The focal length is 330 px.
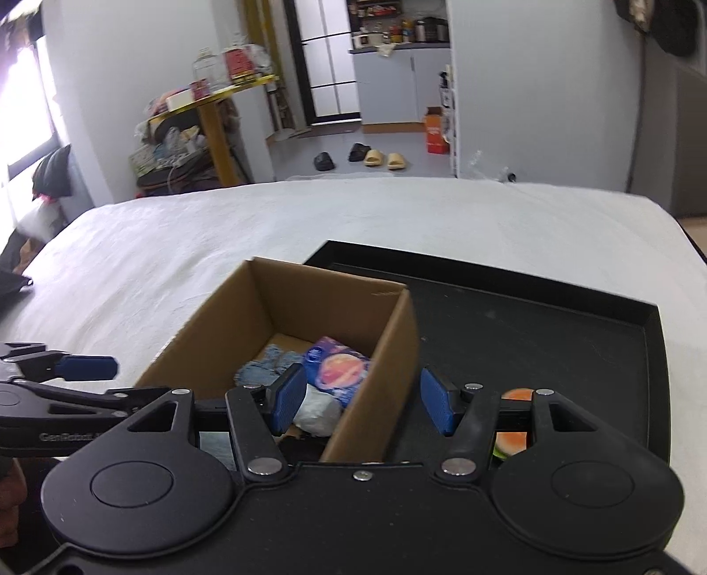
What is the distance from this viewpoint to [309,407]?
230 mm

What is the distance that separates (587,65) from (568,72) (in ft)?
0.358

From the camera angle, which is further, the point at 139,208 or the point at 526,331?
the point at 139,208

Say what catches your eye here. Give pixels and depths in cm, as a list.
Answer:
- cardboard box (389, 345): 21.0 cm
- burger-like soft toy (513, 442): 19.8 cm
- blue tissue pack (338, 367): 27.1 cm
- white crumpled wad (318, 409): 22.9 cm
- black tray (530, 319): 31.3 cm

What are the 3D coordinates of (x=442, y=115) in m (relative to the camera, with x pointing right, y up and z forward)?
(0.504, 1.123, 1.853)

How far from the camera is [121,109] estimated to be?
1.106 metres

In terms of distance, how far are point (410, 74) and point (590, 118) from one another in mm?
1521

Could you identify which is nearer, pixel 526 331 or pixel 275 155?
pixel 526 331

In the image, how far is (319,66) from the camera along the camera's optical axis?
8.556 ft

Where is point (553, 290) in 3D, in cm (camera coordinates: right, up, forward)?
(20.2, 0.1, 30.8)

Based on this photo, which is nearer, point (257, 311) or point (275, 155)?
point (257, 311)

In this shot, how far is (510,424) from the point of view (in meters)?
0.084

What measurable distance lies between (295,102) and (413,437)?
11.022ft

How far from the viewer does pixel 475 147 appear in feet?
4.439

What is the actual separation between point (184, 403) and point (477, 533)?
80 millimetres

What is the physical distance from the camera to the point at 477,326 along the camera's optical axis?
1.052 ft

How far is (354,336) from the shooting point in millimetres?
289

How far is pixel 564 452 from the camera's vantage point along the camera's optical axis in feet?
0.178
